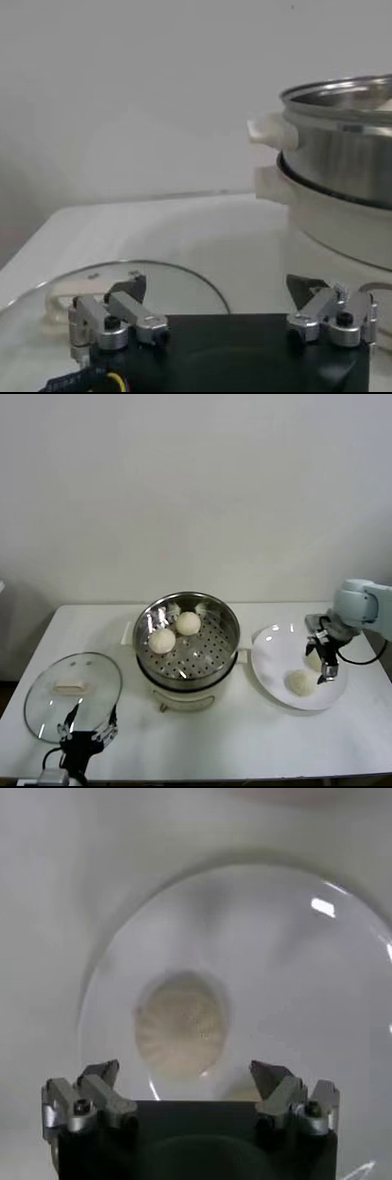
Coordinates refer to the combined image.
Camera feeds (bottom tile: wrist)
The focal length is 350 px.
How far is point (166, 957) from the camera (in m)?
0.315
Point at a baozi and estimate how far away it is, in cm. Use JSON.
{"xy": [181, 1025], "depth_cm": 32.2}
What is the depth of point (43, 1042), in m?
0.322
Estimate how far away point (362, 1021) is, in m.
0.330
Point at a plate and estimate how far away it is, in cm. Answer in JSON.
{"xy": [304, 948], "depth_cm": 32.4}
